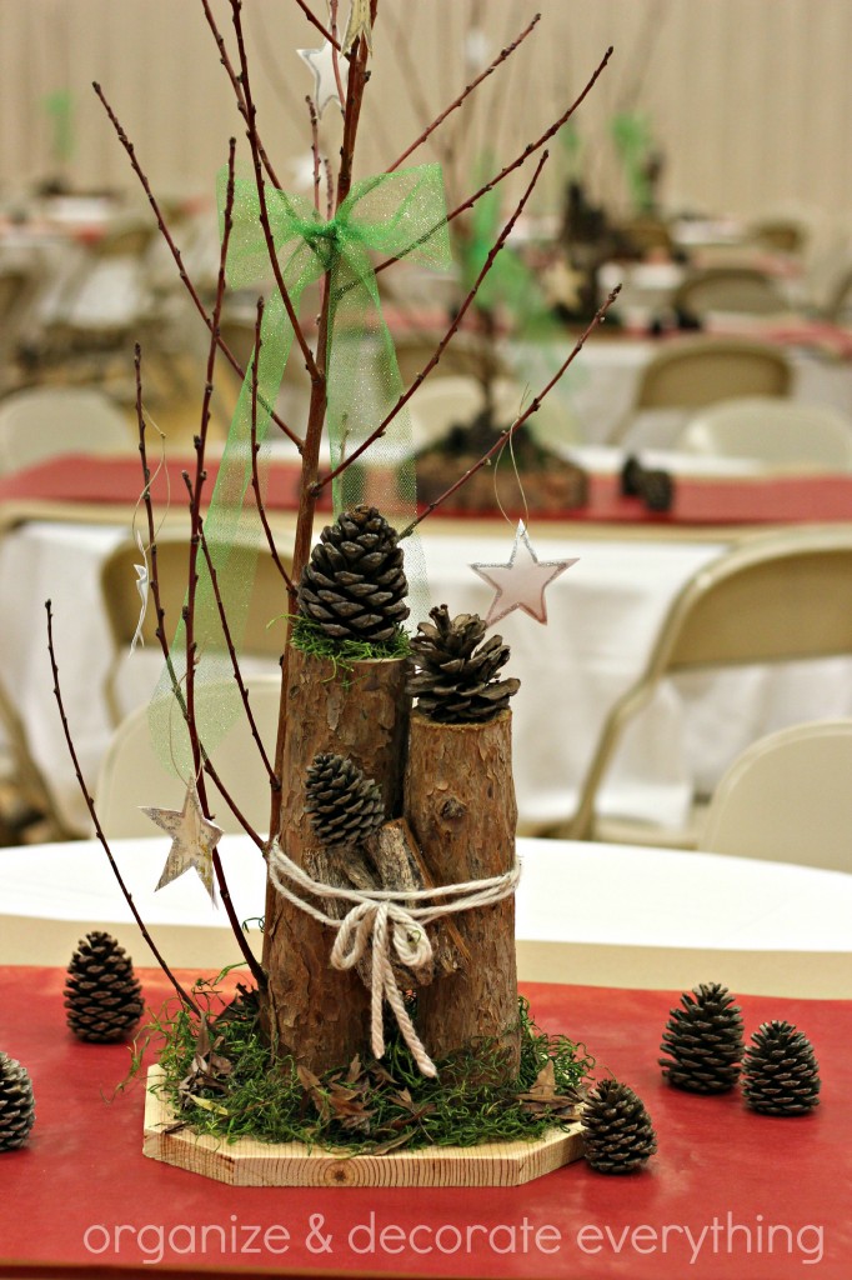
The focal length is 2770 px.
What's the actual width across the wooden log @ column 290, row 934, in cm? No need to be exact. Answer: 7 cm
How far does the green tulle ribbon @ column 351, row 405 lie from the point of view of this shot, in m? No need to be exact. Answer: 1.73 m
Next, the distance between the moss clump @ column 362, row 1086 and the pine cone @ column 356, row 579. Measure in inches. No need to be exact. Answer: 12 in
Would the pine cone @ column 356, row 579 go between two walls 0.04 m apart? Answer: no
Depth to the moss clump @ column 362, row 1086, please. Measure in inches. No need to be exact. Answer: 65 in
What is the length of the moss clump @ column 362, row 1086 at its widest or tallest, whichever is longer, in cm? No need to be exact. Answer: 25 cm
